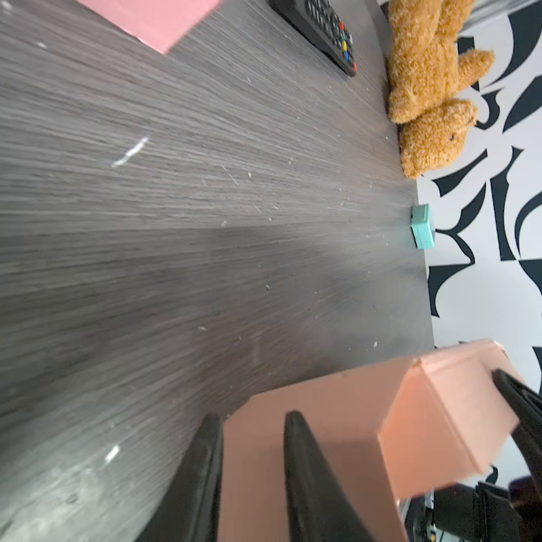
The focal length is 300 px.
1. Is the black remote beyond where the jaws end up after a 200 millimeters advance along their pointing direction? (Y/N)
Y
2. The black remote right of the gripper? (Y/N)
Y
3. gripper cam: up or down to line up with the black remote?
Up
